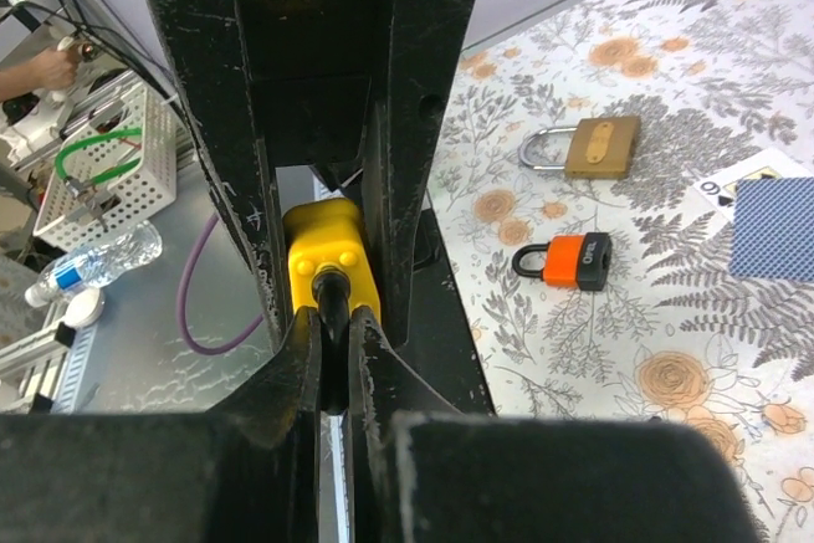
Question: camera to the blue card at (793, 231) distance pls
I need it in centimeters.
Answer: ~35.8 centimeters

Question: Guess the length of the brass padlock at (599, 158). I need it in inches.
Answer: ~4.0 inches

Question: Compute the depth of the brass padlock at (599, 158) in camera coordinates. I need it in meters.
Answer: ~0.455 meters

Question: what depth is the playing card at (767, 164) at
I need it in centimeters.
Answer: ~39.7 centimeters

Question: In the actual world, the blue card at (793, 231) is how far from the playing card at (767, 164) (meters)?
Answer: ~0.066 meters

